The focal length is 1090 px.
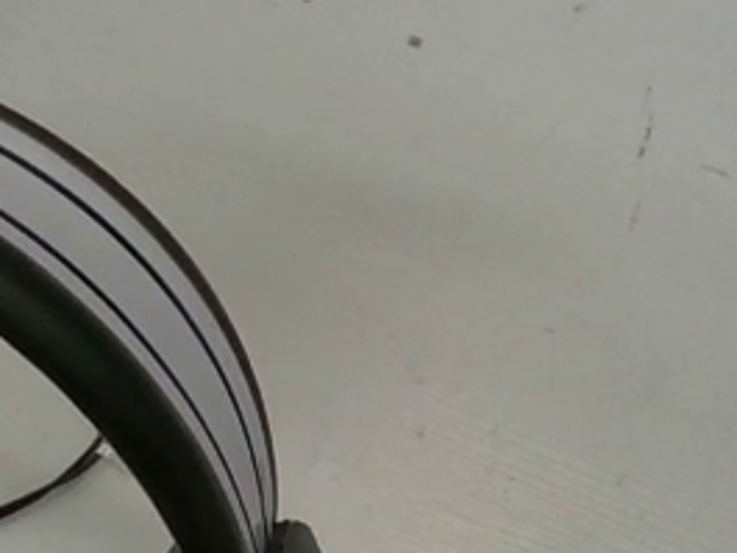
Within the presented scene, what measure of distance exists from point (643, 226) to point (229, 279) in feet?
0.590

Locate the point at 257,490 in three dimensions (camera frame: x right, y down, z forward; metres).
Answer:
(-0.013, 0.025, 0.125)

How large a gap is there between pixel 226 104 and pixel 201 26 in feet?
0.143

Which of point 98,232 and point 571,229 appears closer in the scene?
point 98,232

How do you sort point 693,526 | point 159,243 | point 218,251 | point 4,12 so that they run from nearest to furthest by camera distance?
point 159,243
point 693,526
point 218,251
point 4,12

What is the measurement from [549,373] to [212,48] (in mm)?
220

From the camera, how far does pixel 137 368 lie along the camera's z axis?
0.104 m

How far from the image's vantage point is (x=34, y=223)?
0.107m

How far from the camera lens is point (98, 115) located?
0.522m

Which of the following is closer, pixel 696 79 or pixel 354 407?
pixel 354 407

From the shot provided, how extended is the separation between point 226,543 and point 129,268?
0.031 m

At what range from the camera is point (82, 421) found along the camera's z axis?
0.472 m

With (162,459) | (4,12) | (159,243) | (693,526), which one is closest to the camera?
(162,459)

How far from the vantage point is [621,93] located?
498 millimetres

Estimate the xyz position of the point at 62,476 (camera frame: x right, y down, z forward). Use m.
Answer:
(-0.133, 0.087, 0.461)

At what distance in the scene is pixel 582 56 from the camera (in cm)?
50.5

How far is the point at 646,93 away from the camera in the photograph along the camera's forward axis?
1.629ft

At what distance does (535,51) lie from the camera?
50.9cm

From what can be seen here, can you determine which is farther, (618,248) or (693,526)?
(618,248)

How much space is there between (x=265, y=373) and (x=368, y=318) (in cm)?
5.1

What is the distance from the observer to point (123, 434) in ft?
0.335

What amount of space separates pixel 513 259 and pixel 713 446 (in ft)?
0.371

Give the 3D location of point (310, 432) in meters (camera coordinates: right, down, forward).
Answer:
(-0.025, 0.066, 0.460)
